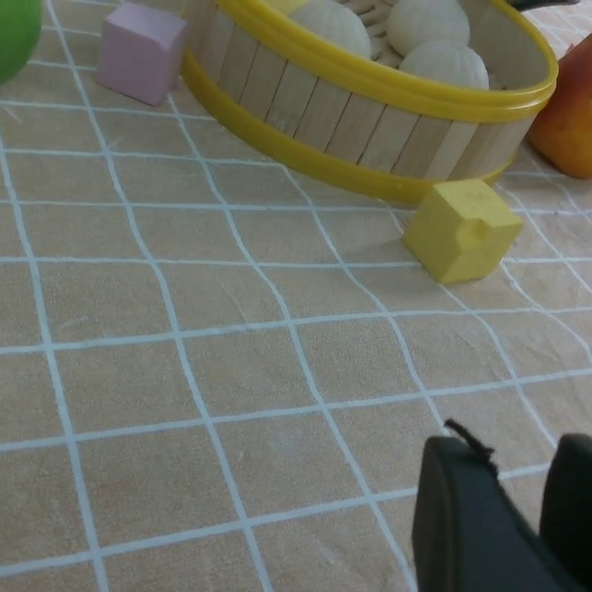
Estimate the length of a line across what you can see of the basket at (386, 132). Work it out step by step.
True span ≈ 18.1 cm
Opposite edges: (199, 101), (546, 101)
Span in the image = 546 − 199 = 347 px
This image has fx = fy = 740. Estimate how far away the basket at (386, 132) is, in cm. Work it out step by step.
Depth = focal length × true span ÷ span in the image = 740 × 18.1 ÷ 347 = 38.6 cm
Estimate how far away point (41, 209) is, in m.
0.306
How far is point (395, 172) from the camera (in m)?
0.378
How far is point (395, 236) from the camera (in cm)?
37.0
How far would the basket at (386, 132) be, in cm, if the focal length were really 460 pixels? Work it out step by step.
Depth = focal length × true span ÷ span in the image = 460 × 18.1 ÷ 347 = 24.0 cm
